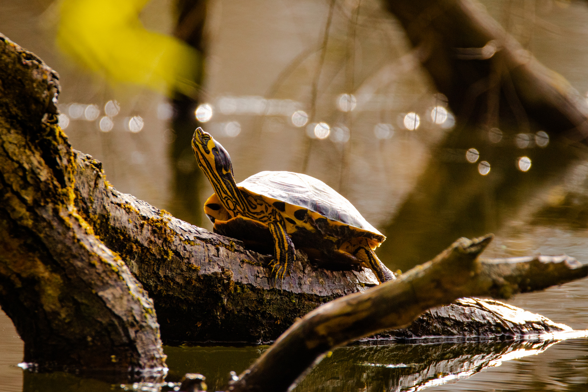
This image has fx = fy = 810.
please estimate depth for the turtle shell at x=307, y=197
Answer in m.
0.991 metres
